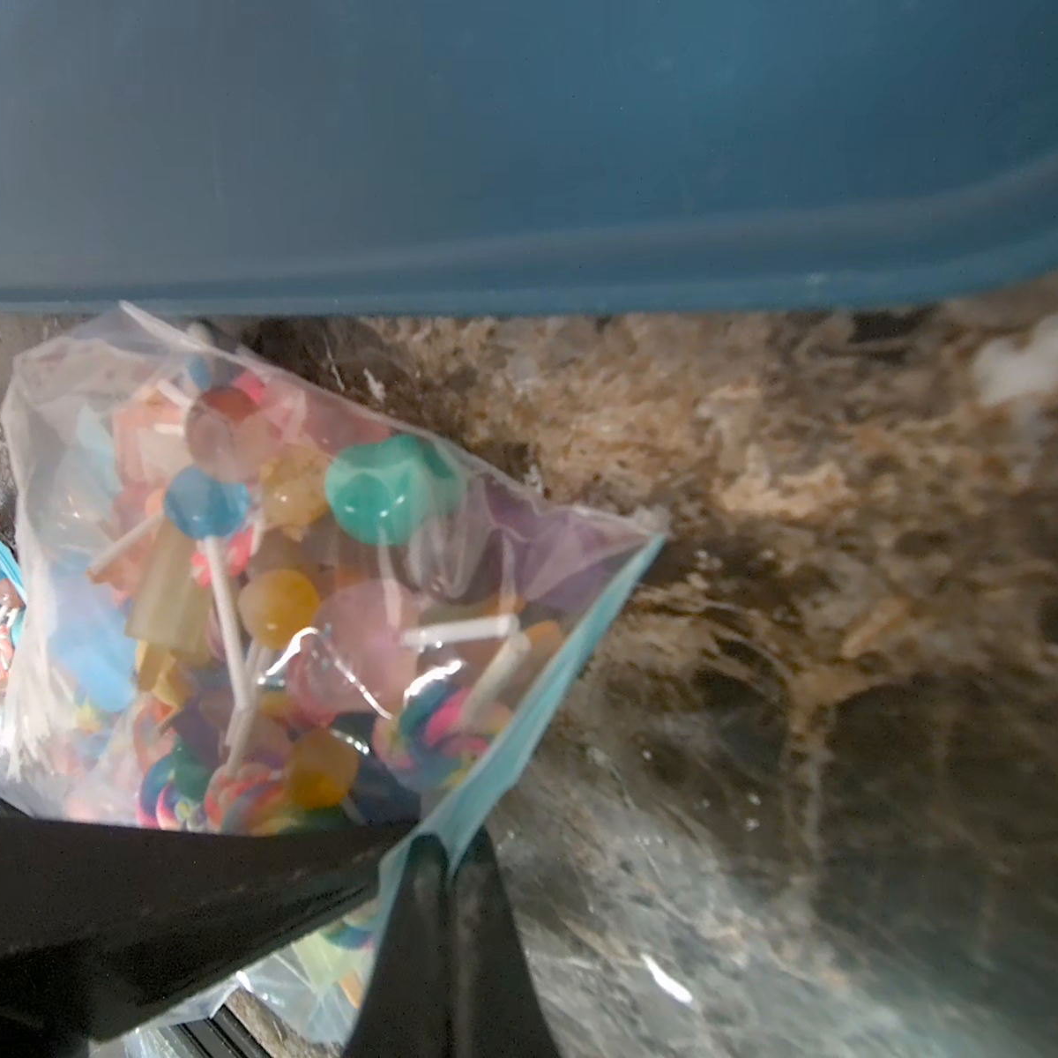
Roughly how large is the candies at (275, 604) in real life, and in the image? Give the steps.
Actual size ≈ 1.3 cm
Endpoints: (253, 579), (299, 630)
Apparent size = √((299 - 253)² + (630 - 579)²) = 69 px
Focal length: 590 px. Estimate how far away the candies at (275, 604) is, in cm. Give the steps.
Distance from the camera = focal length × actual size / apparent size = 590 × 1.3 / 69 = 11.1 cm
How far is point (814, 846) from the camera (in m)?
0.085
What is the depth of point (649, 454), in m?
0.086
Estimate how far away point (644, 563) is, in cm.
8.8
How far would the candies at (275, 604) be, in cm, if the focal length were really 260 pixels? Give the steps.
Distance from the camera = focal length × actual size / apparent size = 260 × 1.3 / 69 = 4.9 cm
